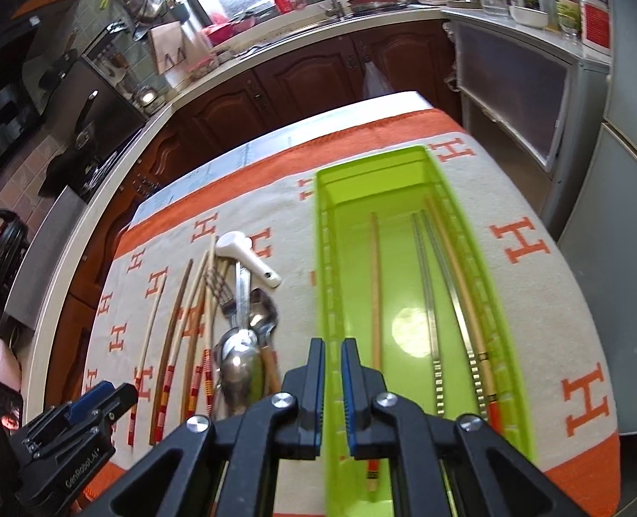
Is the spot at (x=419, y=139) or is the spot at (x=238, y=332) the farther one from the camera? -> spot at (x=419, y=139)
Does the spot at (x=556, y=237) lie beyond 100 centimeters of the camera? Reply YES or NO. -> NO
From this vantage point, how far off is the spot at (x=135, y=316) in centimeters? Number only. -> 33.3
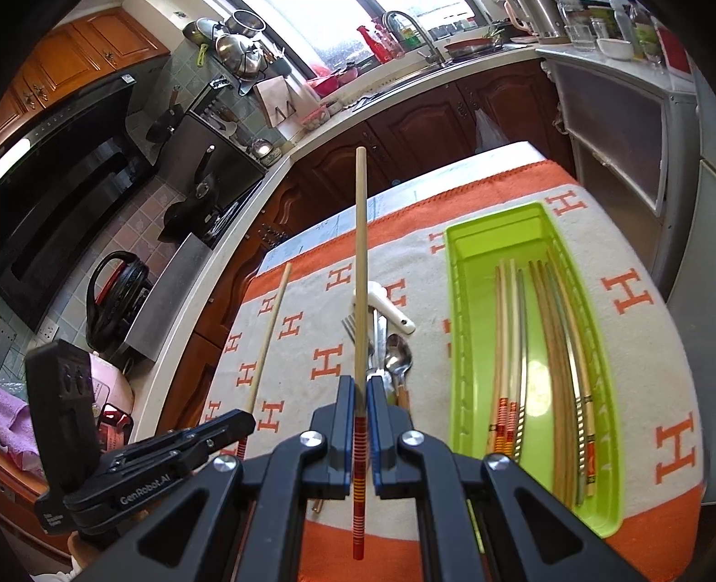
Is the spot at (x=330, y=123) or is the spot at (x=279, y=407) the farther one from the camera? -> spot at (x=330, y=123)
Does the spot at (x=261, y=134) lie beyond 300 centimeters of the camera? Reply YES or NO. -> NO
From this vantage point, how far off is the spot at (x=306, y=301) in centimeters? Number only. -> 44.9
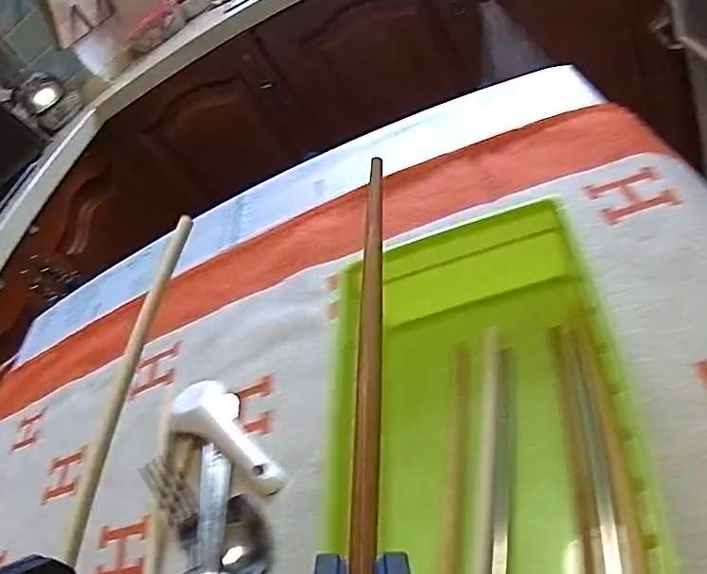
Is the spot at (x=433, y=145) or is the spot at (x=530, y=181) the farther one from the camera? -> spot at (x=433, y=145)
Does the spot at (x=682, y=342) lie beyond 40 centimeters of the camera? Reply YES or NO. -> NO
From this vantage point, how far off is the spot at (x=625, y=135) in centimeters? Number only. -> 35.8
